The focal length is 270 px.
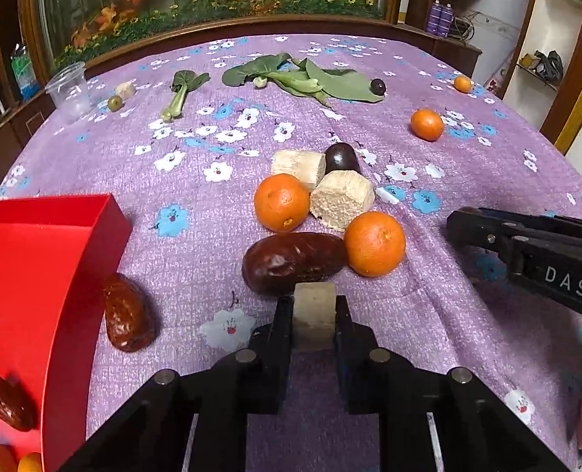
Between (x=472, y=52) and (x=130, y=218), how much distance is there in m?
1.81

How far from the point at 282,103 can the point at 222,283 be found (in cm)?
20.4

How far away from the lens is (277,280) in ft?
0.39

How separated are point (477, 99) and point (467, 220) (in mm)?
375

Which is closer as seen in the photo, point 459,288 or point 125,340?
point 125,340

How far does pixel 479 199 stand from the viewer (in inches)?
7.10

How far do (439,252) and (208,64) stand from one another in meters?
0.45

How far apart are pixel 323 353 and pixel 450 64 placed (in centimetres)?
168.6

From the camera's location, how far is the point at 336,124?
0.23 m

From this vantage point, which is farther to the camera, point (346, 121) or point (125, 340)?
point (346, 121)

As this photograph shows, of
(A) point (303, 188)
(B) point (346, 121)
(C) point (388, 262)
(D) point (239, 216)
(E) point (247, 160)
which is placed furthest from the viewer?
(B) point (346, 121)

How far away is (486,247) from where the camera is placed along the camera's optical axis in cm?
11.4

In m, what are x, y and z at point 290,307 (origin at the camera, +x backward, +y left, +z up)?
(-0.106, 0.000, -0.029)

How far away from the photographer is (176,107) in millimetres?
263

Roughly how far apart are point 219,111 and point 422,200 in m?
0.22

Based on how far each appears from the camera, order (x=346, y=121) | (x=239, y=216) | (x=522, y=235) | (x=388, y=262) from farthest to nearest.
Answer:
1. (x=346, y=121)
2. (x=239, y=216)
3. (x=388, y=262)
4. (x=522, y=235)

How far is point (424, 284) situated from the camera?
5.34 inches

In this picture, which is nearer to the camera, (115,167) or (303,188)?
(303,188)

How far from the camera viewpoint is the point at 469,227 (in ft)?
0.42

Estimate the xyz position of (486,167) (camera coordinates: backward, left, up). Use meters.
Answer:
(-0.208, -0.194, 0.068)

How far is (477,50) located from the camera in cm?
101.5

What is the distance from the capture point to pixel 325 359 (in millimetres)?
115

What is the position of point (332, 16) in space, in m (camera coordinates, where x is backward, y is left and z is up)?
(-0.963, -0.177, 1.070)
